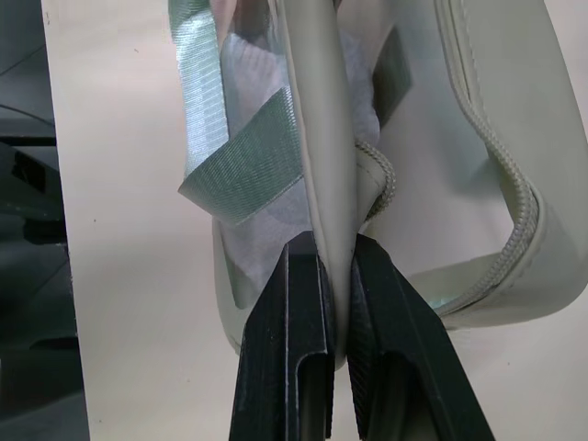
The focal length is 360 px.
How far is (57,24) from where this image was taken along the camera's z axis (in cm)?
23.6

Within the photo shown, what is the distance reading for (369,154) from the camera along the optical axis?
8.9cm

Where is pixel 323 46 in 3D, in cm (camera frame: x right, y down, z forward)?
(0.7, -3.6, 7.5)

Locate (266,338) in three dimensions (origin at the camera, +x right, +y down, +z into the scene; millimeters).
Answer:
(-4, 20, 61)

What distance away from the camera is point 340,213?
7.1 centimetres

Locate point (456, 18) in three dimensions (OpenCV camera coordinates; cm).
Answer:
(4.2, -5.1, 9.1)

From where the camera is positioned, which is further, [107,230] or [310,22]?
[107,230]

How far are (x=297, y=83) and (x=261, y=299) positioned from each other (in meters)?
0.044

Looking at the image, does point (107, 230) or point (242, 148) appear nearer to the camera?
point (242, 148)

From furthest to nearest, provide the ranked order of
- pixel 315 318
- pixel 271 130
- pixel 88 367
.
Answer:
pixel 88 367 > pixel 271 130 > pixel 315 318

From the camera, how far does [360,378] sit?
0.066 m

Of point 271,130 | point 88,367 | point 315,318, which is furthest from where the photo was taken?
point 88,367

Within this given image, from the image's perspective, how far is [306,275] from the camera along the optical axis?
0.068m

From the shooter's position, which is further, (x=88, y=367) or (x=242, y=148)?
(x=88, y=367)

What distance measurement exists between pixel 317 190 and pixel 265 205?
0.052 metres

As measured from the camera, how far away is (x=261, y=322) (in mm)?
63

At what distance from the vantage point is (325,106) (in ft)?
0.239

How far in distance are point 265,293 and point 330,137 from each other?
0.107 ft

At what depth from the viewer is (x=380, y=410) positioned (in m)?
0.063

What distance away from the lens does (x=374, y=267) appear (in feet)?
0.227

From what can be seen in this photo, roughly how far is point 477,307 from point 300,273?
0.159 feet

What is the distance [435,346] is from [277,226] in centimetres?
7.8
